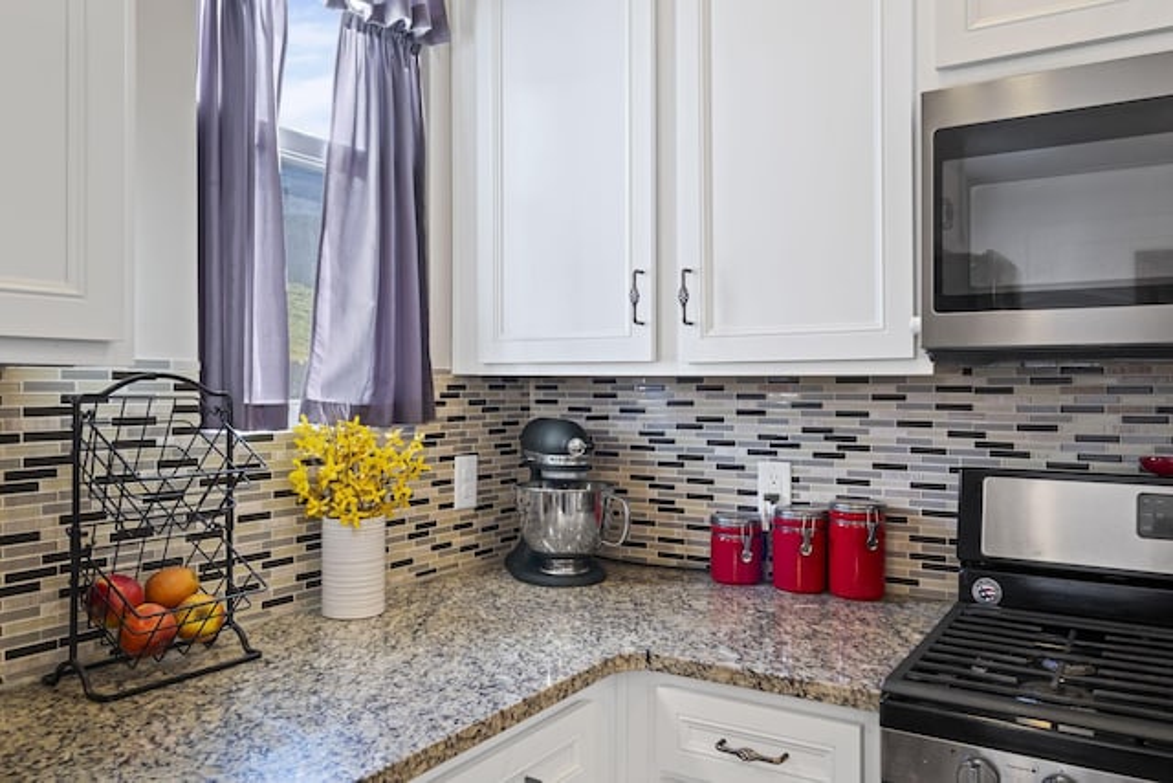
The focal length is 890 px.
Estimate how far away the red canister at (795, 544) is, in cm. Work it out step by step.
Opposite edges: (800, 505), (800, 594)
True span ≈ 18.7 cm
Span in the image = 594 - 505 = 89 px
Distance = focal length * true span / span in the image = 890 * 18.7 / 89 = 187.0 cm
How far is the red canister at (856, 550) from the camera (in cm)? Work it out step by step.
Opposite edges: (856, 499), (856, 600)
True span ≈ 20.7 cm
Span in the image = 600 - 499 = 101 px
Distance = focal length * true span / span in the image = 890 * 20.7 / 101 = 182.4 cm
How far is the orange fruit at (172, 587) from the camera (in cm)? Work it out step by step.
Opposite edges: (145, 587), (199, 587)
True span ≈ 8.3 cm
Span in the image = 199 - 145 = 54 px
Distance = focal length * true span / span in the image = 890 * 8.3 / 54 = 136.8 cm
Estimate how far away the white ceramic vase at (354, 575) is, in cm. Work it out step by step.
Opposite edges: (363, 520), (363, 619)
True span ≈ 18.6 cm
Span in the image = 619 - 520 = 99 px
Distance = focal length * true span / span in the image = 890 * 18.6 / 99 = 167.2 cm
